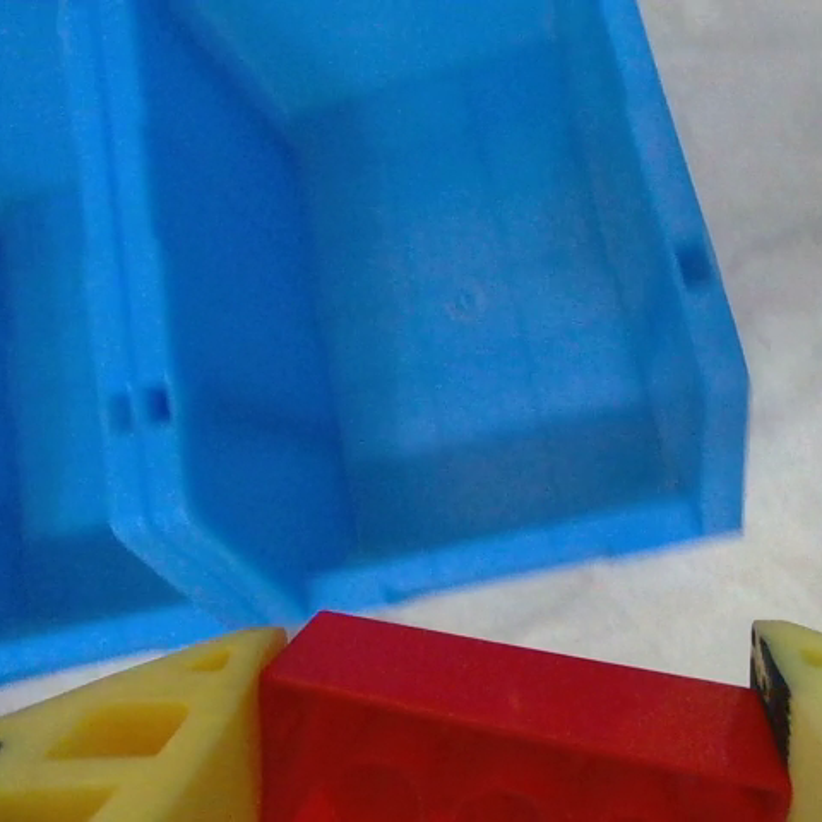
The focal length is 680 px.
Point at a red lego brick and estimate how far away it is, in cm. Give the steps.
Location: (394, 723)
Opposite edges: (261, 717), (764, 717)
Apparent size = 764 − 261 = 503 px
Physical size ≈ 5.8 cm
Distance from the camera = focal length × physical size ÷ apparent size = 680 × 5.8 ÷ 503 = 7.8 cm
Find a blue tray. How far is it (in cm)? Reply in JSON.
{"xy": [370, 312], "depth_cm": 28.6}
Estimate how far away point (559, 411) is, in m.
0.268
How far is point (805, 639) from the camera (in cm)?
8.4
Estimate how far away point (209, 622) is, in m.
0.221
